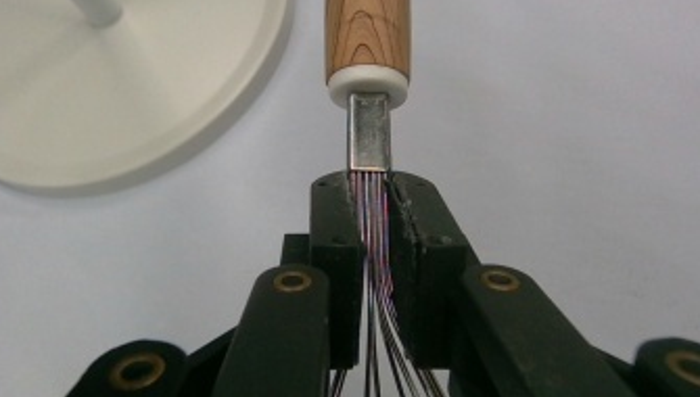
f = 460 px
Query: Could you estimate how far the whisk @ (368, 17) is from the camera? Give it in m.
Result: Approximately 0.106 m.
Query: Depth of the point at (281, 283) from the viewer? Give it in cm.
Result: Its depth is about 7.2 cm.
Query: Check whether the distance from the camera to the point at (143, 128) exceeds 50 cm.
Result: no
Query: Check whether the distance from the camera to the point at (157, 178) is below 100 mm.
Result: no
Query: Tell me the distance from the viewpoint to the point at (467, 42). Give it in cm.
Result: Around 22.3 cm.
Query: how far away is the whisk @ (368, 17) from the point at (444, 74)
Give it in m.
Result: About 0.121 m apart.
